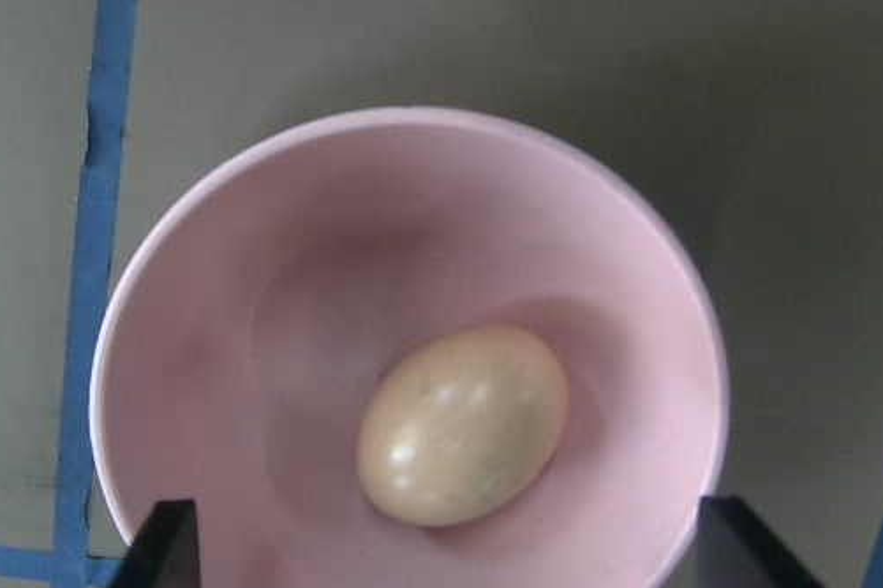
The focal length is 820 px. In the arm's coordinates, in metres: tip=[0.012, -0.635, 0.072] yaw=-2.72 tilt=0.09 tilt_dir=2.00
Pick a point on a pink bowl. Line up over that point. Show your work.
Pink bowl: at (363, 235)
Going straight down, the gripper lands at: (430, 436)
Error right in the image ≈ -0.016 m
Error up in the image ≈ 0.045 m
Image right, in the arm's axes = (cos(yaw), sin(yaw)) = (cos(-2.72), sin(-2.72)) = (-0.912, -0.409)
Image up, in the arm's axes = (-sin(yaw), cos(yaw)) = (0.409, -0.912)
Move = error right · image right + error up · image up = -0.016 · (-0.912, -0.409) + 0.045 · (0.409, -0.912) = (0.033, -0.034) m
Goal = tip + move = (0.012, -0.635) + (0.033, -0.034) = (0.045, -0.669) m
Distance to move = √(0.033² + (-0.034)²) = 0.047 m
Lined up already (within 0.02 m)? 0.047 ≥ 0.02, so no
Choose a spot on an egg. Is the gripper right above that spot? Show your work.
Egg: at (466, 419)
Going straight down, the gripper lands at: (430, 436)
Error right in the image ≈ 0.008 m
Error up in the image ≈ 0.003 m
Image right, in the arm's axes = (cos(yaw), sin(yaw)) = (cos(-2.72), sin(-2.72)) = (-0.912, -0.409)
Image up, in the arm's axes = (-sin(yaw), cos(yaw)) = (0.409, -0.912)
Move = error right · image right + error up · image up = 0.008 · (-0.912, -0.409) + 0.003 · (0.409, -0.912) = (-0.006, -0.006) m
Goal = tip + move = (0.012, -0.635) + (-0.006, -0.006) = (0.006, -0.641) m
Distance to move = √((-0.006)² + (-0.006)²) = 0.008 m
Lined up (within 0.02 m)? 0.008 < 0.02, so yes
